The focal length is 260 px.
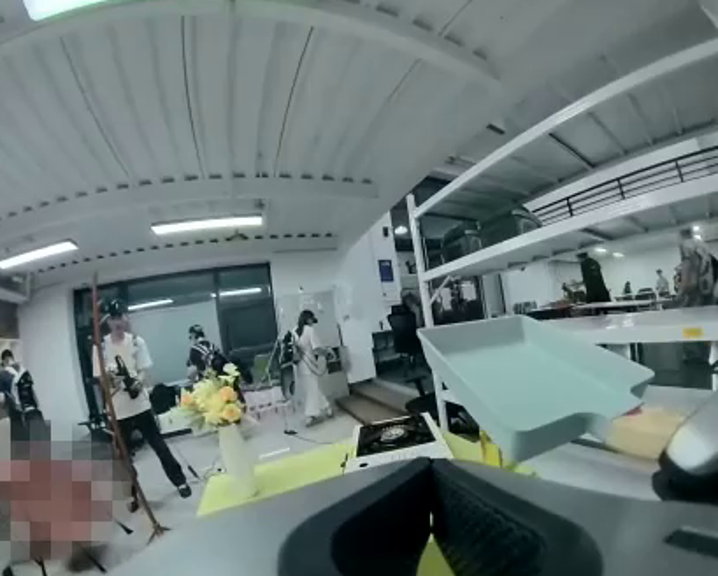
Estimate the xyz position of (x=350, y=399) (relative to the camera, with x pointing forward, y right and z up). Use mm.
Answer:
(3664, -169, -1602)

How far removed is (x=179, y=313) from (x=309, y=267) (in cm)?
225.8

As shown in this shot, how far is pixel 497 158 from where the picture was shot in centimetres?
106.8

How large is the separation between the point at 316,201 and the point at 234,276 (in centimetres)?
204.3

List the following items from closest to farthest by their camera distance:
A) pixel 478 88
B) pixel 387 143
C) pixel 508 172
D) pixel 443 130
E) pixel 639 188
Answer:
pixel 508 172 → pixel 478 88 → pixel 443 130 → pixel 387 143 → pixel 639 188

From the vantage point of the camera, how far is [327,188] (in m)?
3.027

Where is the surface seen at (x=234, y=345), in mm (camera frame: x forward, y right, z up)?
(4290, -2081, -882)

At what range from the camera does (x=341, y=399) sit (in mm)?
3793

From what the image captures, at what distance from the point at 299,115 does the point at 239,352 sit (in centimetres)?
360.3

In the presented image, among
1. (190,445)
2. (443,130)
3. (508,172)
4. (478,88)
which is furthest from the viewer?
(190,445)

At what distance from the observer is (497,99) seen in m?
1.598

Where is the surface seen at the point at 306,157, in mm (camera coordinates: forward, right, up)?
(2612, -547, 1291)

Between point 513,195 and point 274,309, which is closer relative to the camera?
point 513,195

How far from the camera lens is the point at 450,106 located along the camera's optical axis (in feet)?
6.495

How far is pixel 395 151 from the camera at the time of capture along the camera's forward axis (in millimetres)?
2657

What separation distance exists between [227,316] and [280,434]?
2206mm

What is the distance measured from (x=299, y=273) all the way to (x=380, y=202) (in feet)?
6.506

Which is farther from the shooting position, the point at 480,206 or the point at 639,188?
the point at 639,188

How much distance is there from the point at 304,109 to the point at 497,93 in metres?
1.429

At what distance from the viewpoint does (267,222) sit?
3.935 metres

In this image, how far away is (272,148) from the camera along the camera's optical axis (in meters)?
2.402

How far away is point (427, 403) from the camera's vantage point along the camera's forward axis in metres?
2.020
